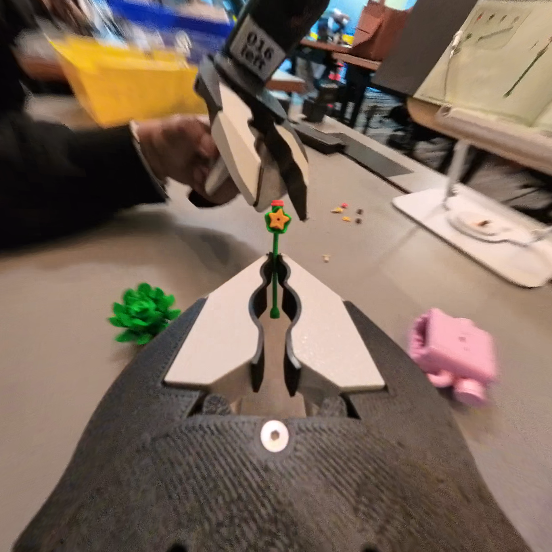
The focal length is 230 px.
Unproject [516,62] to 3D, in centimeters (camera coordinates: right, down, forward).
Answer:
(25.5, -22.7, 24.6)

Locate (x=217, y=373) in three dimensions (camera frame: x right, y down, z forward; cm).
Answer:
(-1.7, 2.8, 6.6)

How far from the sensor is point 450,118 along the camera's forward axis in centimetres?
28.0

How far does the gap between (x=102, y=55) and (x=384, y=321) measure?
0.765m

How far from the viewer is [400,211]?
38.9cm

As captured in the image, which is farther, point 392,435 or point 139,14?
point 139,14

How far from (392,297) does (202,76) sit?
0.840 feet

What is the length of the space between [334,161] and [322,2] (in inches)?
13.97

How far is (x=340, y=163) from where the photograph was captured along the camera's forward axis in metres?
0.501

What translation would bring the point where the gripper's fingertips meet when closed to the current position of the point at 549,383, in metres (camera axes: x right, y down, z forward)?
(0.241, 0.110, 0.051)

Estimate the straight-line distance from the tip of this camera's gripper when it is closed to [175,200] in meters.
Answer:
0.245

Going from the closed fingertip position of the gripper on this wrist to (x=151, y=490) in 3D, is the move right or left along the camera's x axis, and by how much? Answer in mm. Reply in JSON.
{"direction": "left", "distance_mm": 23}

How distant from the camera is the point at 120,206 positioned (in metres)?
0.267

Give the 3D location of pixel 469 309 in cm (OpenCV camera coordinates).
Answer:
(21.3, 3.7, 25.5)

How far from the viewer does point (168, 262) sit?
9.77 inches

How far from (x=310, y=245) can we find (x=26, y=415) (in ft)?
0.928

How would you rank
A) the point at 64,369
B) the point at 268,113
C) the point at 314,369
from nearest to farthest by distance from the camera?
the point at 314,369 < the point at 64,369 < the point at 268,113

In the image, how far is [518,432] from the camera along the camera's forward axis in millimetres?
174

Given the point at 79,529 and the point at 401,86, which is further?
the point at 401,86

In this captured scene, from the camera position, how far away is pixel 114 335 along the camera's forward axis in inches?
7.41

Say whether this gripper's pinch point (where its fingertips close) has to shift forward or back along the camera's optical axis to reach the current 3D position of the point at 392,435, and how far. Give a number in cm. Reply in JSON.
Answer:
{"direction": "back", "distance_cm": 9.9}

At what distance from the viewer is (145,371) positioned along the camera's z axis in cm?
6.7

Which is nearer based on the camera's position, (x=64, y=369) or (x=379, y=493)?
(x=379, y=493)

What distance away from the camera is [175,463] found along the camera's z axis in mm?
46

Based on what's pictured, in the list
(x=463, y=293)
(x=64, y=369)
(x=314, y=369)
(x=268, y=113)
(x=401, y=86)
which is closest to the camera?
(x=314, y=369)

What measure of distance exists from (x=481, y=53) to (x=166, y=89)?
50.7 cm

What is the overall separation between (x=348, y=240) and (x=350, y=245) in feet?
0.034
